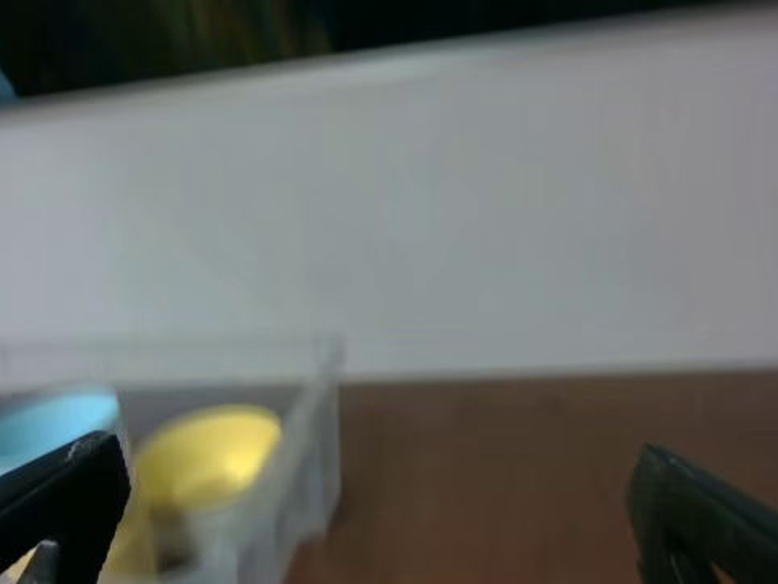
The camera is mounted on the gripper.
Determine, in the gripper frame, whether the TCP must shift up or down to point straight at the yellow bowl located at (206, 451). down
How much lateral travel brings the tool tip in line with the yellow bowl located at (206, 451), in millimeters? 134 left
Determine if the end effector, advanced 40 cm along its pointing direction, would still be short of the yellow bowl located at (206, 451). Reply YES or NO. NO
